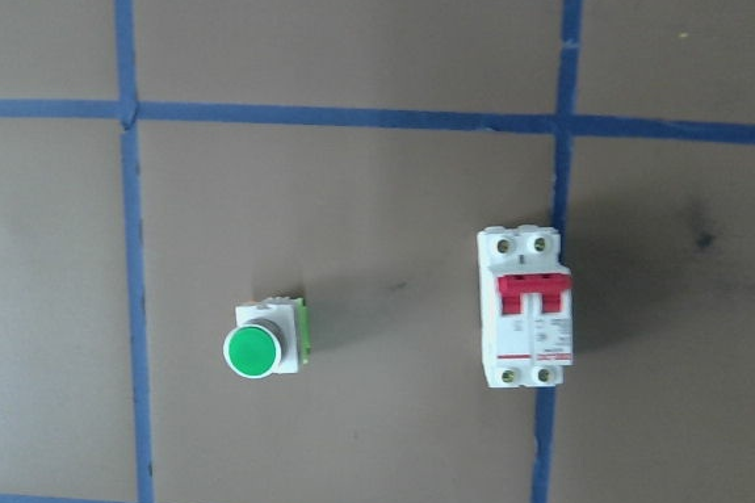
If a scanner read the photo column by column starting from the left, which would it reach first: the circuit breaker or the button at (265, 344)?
the button
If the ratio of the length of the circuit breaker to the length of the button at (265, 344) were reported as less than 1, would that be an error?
yes
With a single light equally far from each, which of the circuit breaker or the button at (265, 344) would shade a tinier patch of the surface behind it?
the button
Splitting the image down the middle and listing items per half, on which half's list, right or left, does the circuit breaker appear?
right
